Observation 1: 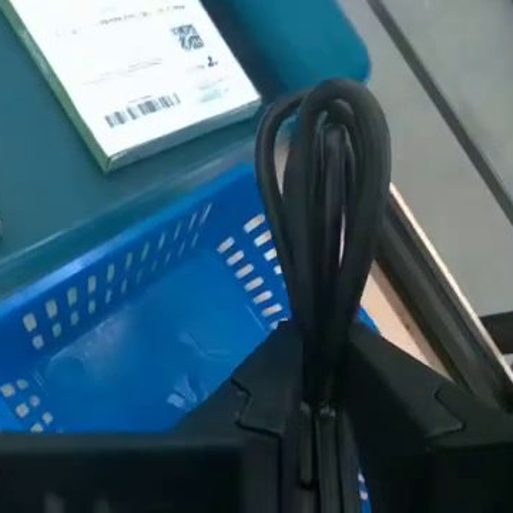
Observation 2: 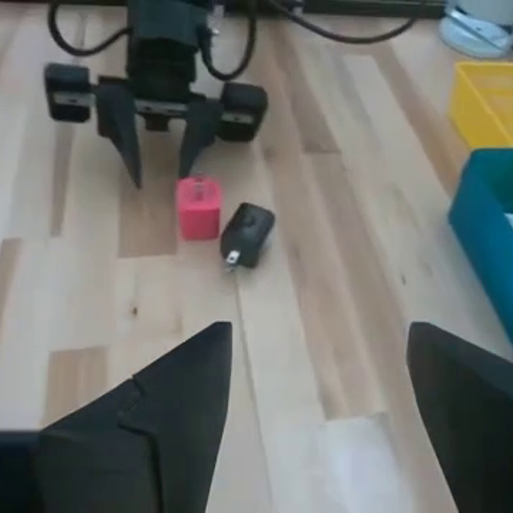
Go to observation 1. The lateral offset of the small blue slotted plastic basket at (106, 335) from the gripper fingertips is 7.9 centimetres to the left.
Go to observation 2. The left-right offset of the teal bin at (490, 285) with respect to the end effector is 16.5 centimetres to the right.
